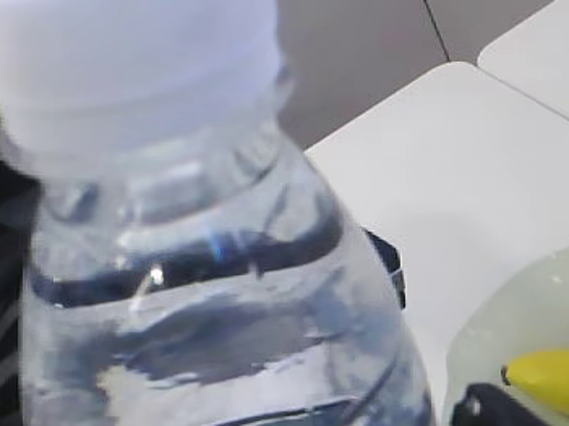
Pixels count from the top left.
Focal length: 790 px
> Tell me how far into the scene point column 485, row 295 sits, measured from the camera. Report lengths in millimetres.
Around 591 millimetres.
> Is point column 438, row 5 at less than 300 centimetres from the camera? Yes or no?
yes
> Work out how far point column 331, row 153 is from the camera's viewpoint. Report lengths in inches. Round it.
33 inches.
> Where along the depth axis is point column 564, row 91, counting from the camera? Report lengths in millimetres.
Depth: 729 millimetres.
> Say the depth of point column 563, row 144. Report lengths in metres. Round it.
It's about 0.68 metres away.
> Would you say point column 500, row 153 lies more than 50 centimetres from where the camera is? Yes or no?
yes
